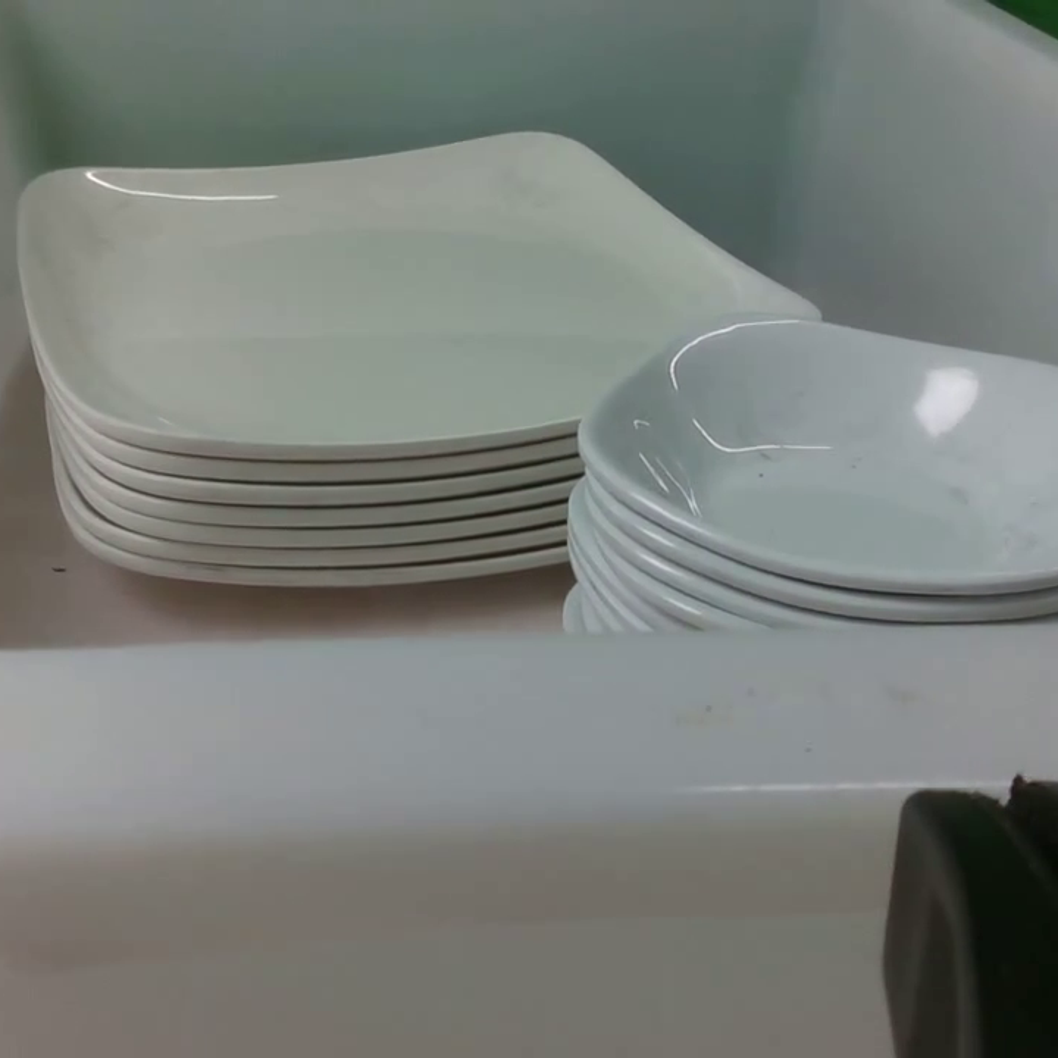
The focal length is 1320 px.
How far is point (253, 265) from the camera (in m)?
0.475
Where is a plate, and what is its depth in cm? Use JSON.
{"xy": [390, 306], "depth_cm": 45.9}
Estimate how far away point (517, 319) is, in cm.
45.4
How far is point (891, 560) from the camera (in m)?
0.304
